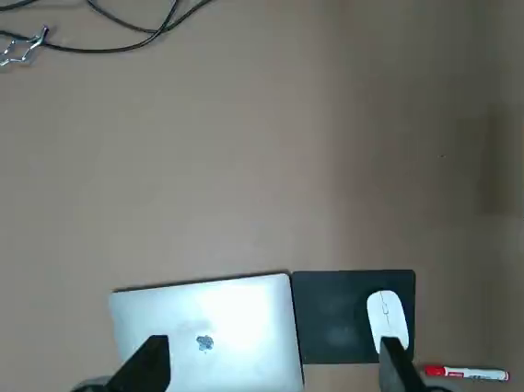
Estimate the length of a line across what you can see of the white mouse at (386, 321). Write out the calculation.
Real size ≈ 5.7 cm
Opposite edges: (370, 325), (404, 317)
Size in the image = √((404 - 370)² + (325 - 317)²) = 35 px
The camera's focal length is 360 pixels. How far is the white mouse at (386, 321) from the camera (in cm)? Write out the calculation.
Depth = focal length × real size / size in the image = 360 × 5.7 / 35 = 58.6 cm
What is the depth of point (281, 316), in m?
0.596
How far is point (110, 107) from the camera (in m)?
0.567
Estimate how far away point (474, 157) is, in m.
0.572
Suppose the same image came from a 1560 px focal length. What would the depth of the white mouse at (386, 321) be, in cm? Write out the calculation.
Depth = focal length × real size / size in the image = 1560 × 5.7 / 35 = 254.1 cm
